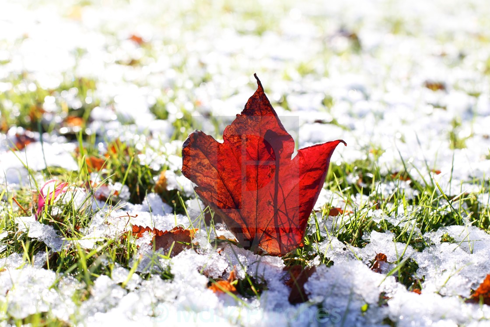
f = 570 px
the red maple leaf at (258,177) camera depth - 12.1 inches
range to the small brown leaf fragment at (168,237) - 12.8 inches
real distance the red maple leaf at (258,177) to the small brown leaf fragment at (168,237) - 2.5 inches
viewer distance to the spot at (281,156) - 11.8 inches
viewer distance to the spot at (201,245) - 12.7 inches
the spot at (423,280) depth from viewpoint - 12.4 inches
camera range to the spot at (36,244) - 13.0 inches
